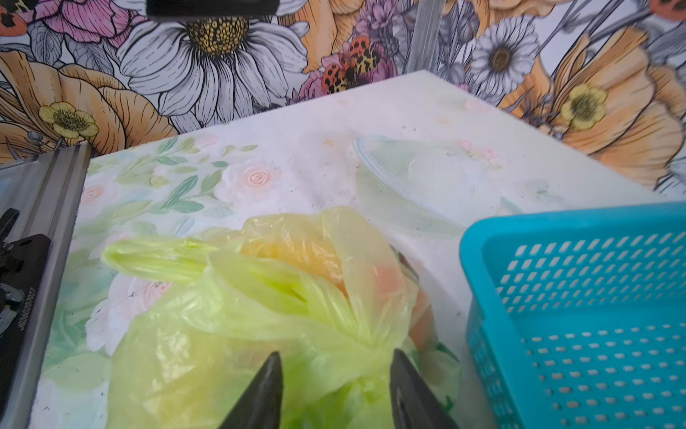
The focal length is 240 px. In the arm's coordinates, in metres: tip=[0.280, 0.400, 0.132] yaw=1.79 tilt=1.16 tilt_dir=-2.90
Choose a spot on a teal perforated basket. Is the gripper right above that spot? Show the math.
Teal perforated basket: at (577, 279)
Where the gripper would land: (341, 403)
Offset right in the image: about 0.191 m
Offset up in the image: about 0.070 m
Image right, in the arm's axes = (cos(yaw), sin(yaw)) = (cos(1.79), sin(1.79)) = (-0.217, 0.976)
Image up, in the arm's axes = (-sin(yaw), cos(yaw)) = (-0.976, -0.217)
Move = offset right * image right + offset up * image up = 0.191 * (-0.217, 0.976) + 0.070 * (-0.976, -0.217) = (-0.110, 0.171) m
New position = tip + move = (0.280, 0.400) + (-0.110, 0.171) = (0.170, 0.571) m
Length of the move = sqrt((-0.110)^2 + 0.171^2) = 0.203 m
Lined up (within 0.02 m)? 0.203 >= 0.02, so no
